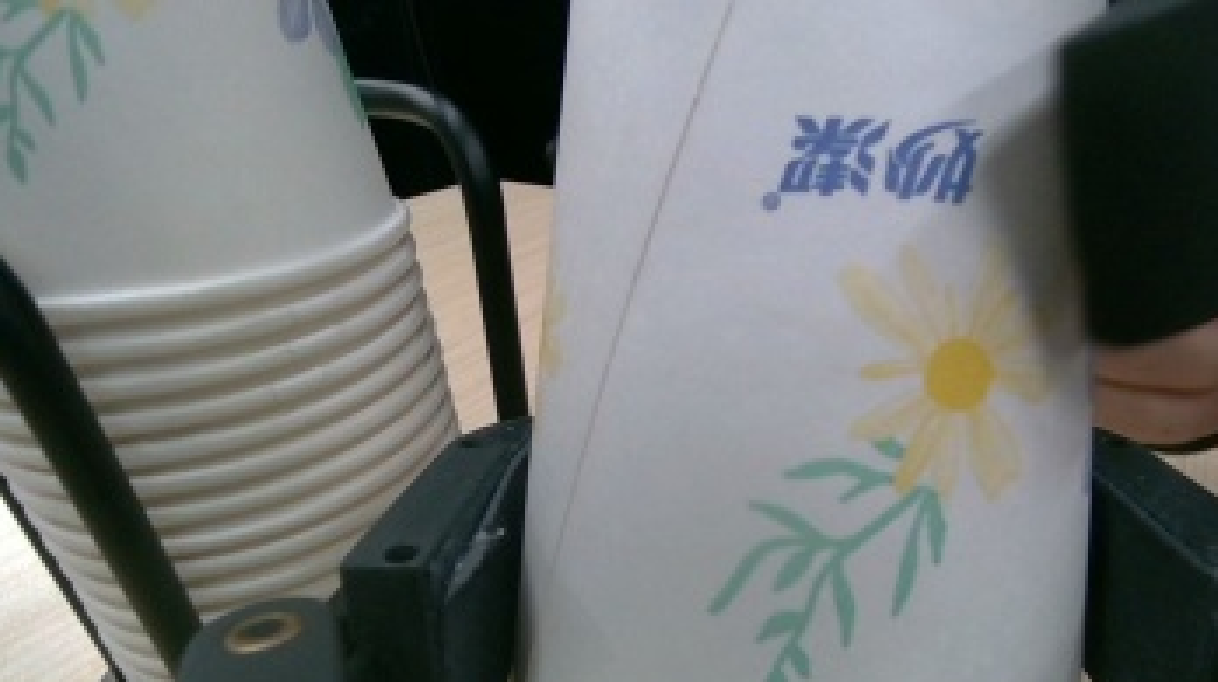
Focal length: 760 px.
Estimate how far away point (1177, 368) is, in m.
0.142
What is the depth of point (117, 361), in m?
0.100
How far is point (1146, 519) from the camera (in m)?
0.067
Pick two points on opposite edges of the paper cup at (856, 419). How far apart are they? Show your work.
Actual size ≈ 4.8 cm
Opposite edges: (540, 417), (1089, 421)
Size in pixels = √((1089 - 540)² + (421 - 417)²) = 549 px
